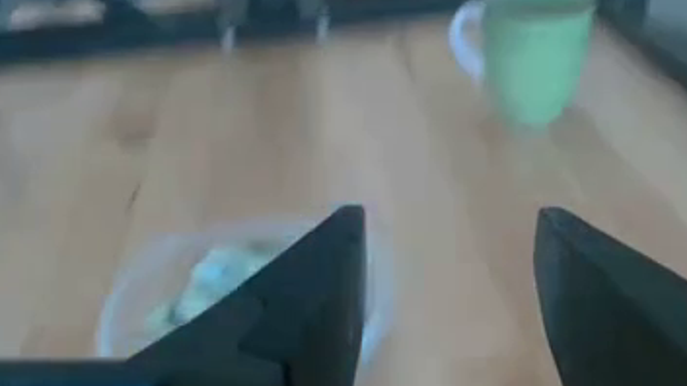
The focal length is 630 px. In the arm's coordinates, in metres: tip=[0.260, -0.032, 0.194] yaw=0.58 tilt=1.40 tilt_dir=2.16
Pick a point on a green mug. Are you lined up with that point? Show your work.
Green mug: at (534, 10)
Spot straight below the gripper: below the image
Error right in the image ≈ 0.095 m
Error up in the image ≈ 0.386 m
Image right, in the arm's axes = (cos(yaw), sin(yaw)) = (cos(0.58), sin(0.58)) = (0.836, 0.548)
Image up, in the arm's axes = (-sin(yaw), cos(yaw)) = (-0.548, 0.836)
Move = error right · image right + error up · image up = 0.095 · (0.836, 0.548) + 0.386 · (-0.548, 0.836) = (-0.132, 0.375) m
New position = tip + move = (0.260, -0.032) + (-0.132, 0.375) = (0.128, 0.343) m
Length of the move = √((-0.132)² + 0.375²) = 0.398 m
Lined up (within 0.02 m)? 0.398 ≥ 0.02, so no
